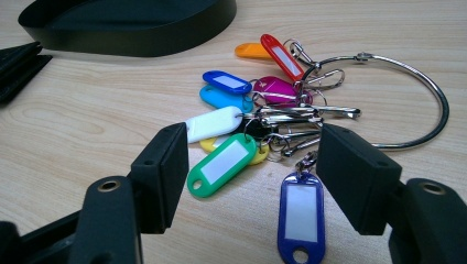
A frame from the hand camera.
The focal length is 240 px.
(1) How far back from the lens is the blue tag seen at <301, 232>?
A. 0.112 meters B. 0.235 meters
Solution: A.
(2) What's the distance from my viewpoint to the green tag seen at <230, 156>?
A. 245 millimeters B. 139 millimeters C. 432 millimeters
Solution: B.
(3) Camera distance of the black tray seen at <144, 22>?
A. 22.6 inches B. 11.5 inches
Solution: B.
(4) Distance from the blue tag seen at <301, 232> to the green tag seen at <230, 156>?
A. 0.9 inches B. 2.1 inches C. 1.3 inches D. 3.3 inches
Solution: B.
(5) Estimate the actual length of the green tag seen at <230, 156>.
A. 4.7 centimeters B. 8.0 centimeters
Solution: A.
